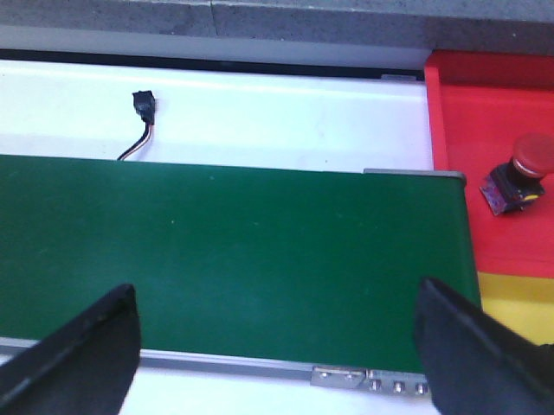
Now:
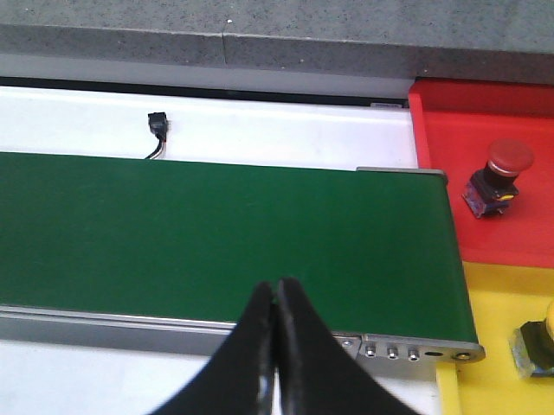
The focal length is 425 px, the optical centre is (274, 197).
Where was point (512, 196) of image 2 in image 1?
[537, 196]
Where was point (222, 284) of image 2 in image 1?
[217, 315]
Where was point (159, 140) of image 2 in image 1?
[146, 124]
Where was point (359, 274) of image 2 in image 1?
[367, 302]
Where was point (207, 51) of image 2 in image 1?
[195, 21]
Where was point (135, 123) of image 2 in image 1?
[119, 101]
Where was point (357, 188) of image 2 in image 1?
[366, 195]
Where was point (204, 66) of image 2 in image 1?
[193, 37]
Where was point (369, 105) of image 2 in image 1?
[379, 77]
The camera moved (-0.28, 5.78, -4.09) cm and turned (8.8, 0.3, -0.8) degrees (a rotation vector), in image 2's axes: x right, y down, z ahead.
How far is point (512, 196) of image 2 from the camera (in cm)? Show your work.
Same point in image 1: (537, 196)
Lens distortion: small
Without the rotation = (537, 196) rotated by (-8.8, -0.3, 0.8) degrees = (537, 265)
Disparity in y = 265 − 196 = 69 px
Pixels from centre = 265 − 197 = 68 px
Depth = (focal length × move down − pixels from centre × move ahead) ÷ disparity = (425 × 5.78 − 68 × (-4.09)) ÷ 69 = (2456.5 − (-278.12)) ÷ 69 = 2734.62 ÷ 69 = 39.6 cm
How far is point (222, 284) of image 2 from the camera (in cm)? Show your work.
Same point in image 1: (217, 315)
Lens distortion: small
Without the rotation = (217, 315) rotated by (-8.8, -0.3, 0.8) degrees = (209, 388)
Disparity in y = 388 − 284 = 104 px
Pixels from centre = 388 − 197 = 191 px
Depth = (focal length × move down − pixels from centre × move ahead) ÷ disparity = (425 × 5.78 − 191 × (-4.09)) ÷ 104 = (2456.5 − (-781.19)) ÷ 104 = 3237.69 ÷ 104 = 31.1 cm
